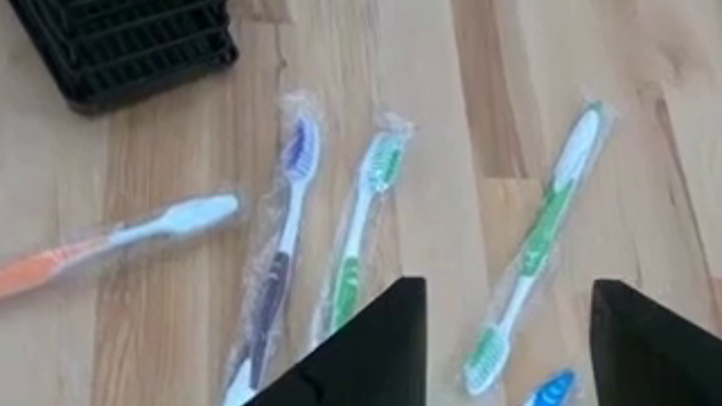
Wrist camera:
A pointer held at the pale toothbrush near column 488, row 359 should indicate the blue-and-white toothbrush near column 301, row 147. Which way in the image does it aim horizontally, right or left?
left
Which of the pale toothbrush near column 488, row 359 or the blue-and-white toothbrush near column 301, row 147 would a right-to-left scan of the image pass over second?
the blue-and-white toothbrush
